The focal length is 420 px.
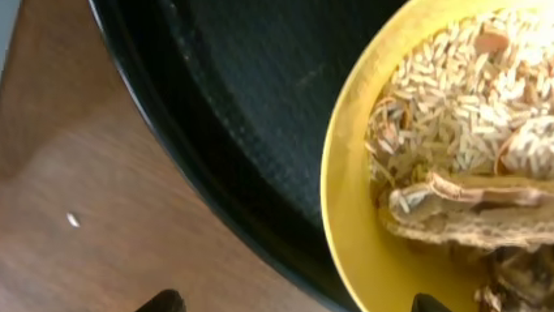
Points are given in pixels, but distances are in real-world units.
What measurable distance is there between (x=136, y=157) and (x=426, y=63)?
124mm

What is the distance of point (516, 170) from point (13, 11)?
19.7cm

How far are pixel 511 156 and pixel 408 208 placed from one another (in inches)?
1.43

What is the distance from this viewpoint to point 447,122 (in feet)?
0.45

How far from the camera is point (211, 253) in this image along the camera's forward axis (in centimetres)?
18.9

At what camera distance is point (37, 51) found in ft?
0.59

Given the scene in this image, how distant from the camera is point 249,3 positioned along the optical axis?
0.507ft

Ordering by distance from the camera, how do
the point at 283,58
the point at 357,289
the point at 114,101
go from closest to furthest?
the point at 357,289 → the point at 283,58 → the point at 114,101

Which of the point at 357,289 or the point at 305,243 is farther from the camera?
the point at 305,243

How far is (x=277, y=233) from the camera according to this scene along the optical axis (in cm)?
16.6

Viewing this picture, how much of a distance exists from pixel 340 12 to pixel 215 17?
46 mm

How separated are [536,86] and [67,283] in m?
0.22

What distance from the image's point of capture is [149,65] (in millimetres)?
158

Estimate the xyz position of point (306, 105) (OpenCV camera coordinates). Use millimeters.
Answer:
(11, -19, 160)

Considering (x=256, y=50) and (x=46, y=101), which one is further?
(x=46, y=101)

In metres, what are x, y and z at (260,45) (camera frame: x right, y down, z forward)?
(-0.006, -0.041, 0.158)

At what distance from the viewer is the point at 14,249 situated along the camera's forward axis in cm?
21.0

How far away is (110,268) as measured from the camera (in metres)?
0.20

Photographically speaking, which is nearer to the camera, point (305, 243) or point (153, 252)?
point (305, 243)

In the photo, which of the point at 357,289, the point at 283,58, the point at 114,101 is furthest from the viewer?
the point at 114,101

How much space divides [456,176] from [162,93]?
10.8cm

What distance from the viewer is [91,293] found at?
8.16 inches

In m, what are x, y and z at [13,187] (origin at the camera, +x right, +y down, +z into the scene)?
(-0.122, 0.015, 0.201)
